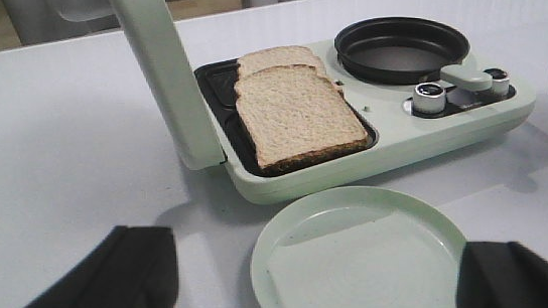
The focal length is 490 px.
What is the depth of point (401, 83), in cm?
56.2
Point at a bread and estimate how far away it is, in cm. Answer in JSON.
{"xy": [299, 122], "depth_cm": 47.4}
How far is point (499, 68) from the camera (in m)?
0.551
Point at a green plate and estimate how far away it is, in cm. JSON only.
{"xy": [355, 265], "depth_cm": 42.2}
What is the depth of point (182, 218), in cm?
47.9
